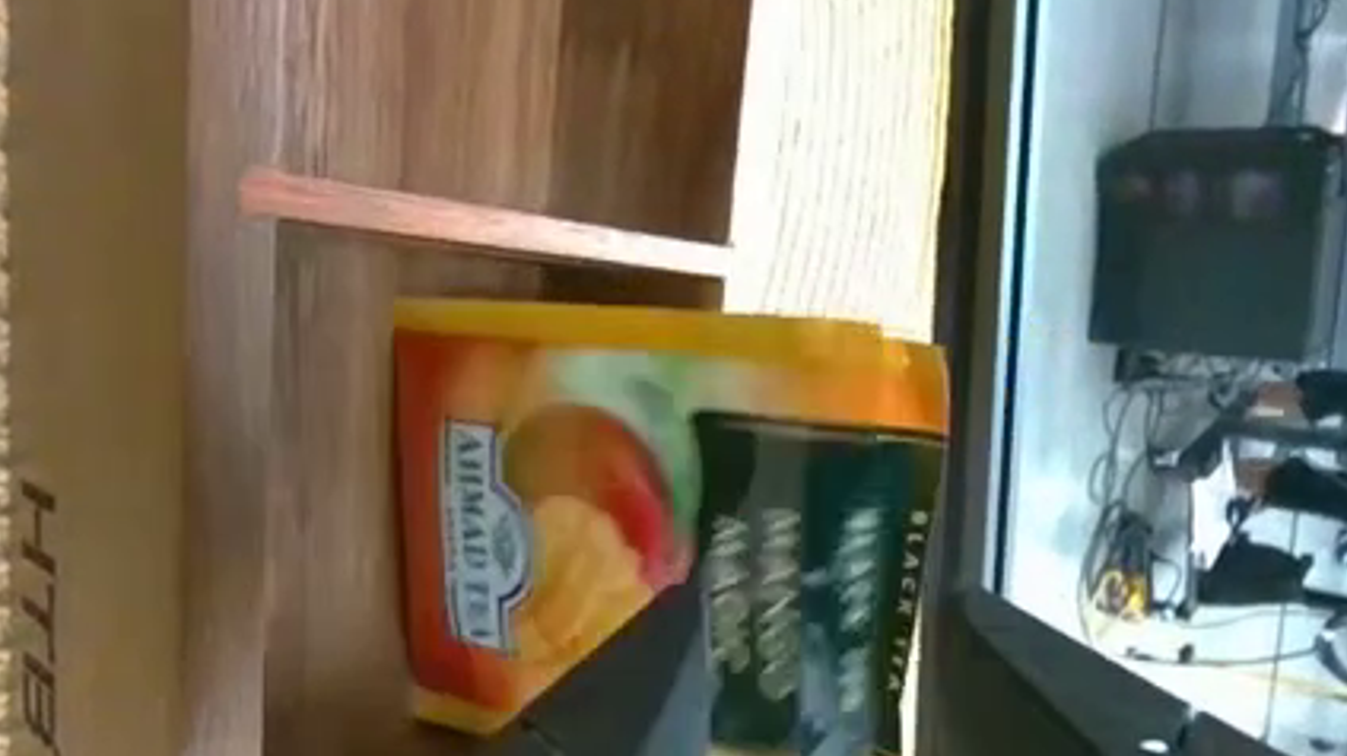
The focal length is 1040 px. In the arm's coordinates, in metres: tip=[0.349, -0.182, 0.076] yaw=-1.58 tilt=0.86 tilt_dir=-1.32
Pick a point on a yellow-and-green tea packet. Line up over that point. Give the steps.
Yellow-and-green tea packet: pixel (656, 551)
Going straight down, the gripper lands at: (738, 611)
Gap right in the picture ≈ 0.001 m
Gap up in the picture ≈ 0.005 m
Picture right, in the arm's axes = (cos(yaw), sin(yaw)) = (cos(-1.58), sin(-1.58)) = (-0.009, -1.000)
Picture up, in the arm's axes = (-sin(yaw), cos(yaw)) = (1.000, -0.009)
Move = gap right × picture right + gap up × picture up = 0.001 × (-0.009, -1.000) + 0.005 × (1.000, -0.009) = (0.005, -0.001) m
New position = tip + move = (0.349, -0.182) + (0.005, -0.001) = (0.354, -0.183) m
Distance to move = √(0.005² + (-0.001)²) = 0.005 m
Lined up before the move (within 0.02 m)? 0.005 < 0.02, so yes
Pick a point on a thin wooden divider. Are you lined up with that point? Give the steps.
Thin wooden divider: pixel (484, 217)
Going straight down, the gripper lands at: (738, 611)
Gap right in the picture ≈ -0.019 m
Gap up in the picture ≈ 0.044 m
Picture right, in the arm's axes = (cos(yaw), sin(yaw)) = (cos(-1.58), sin(-1.58)) = (-0.009, -1.000)
Picture up, in the arm's axes = (-sin(yaw), cos(yaw)) = (1.000, -0.009)
Move = gap right × picture right + gap up × picture up = -0.019 × (-0.009, -1.000) + 0.044 × (1.000, -0.009) = (0.044, 0.019) m
New position = tip + move = (0.349, -0.182) + (0.044, 0.019) = (0.393, -0.163) m
Distance to move = √(0.044² + 0.019²) = 0.048 m
Lined up (within 0.02 m)? 0.048 ≥ 0.02, so no
